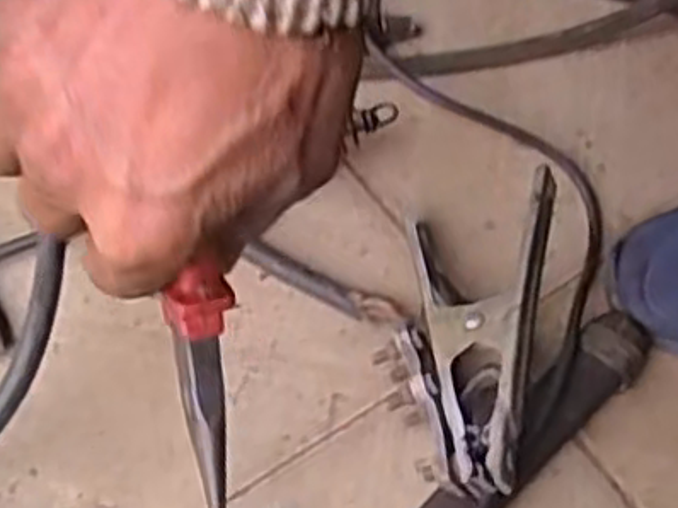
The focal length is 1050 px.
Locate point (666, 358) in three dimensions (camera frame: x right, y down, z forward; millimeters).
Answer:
(174, 55, 557)

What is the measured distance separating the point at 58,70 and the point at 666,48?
1.688ft

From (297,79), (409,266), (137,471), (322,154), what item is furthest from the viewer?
(409,266)

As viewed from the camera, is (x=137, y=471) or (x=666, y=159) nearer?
(x=137, y=471)

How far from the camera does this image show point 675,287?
540mm

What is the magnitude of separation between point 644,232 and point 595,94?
12.7cm

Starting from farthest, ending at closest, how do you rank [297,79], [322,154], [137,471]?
[137,471]
[322,154]
[297,79]

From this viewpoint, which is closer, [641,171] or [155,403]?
[155,403]

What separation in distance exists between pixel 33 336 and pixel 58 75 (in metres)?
0.257

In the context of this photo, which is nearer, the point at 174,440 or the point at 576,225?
the point at 174,440

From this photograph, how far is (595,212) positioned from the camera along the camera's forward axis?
0.609 meters

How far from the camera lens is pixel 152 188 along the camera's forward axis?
0.823 ft

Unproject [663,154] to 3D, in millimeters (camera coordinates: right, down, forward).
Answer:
(195, -60, 630)

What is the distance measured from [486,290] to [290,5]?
380mm

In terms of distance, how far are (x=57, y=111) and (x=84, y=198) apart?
0.022 meters

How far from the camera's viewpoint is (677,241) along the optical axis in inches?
21.68

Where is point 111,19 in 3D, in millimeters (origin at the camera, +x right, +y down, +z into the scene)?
(-53, -54, 241)

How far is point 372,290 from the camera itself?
1.910ft

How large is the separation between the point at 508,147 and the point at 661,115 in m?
0.106

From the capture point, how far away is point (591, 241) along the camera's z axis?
0.597 meters

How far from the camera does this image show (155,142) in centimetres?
24.5

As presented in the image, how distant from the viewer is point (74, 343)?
1.782 ft

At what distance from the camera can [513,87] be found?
65.0cm
